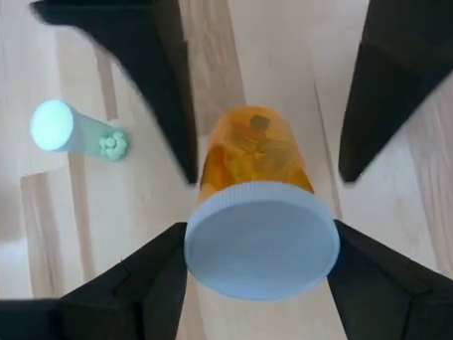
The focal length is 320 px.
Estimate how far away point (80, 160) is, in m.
0.229
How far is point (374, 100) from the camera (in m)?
0.111
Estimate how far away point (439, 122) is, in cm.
17.8
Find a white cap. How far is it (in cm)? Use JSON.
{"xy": [261, 233], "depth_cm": 9.0}
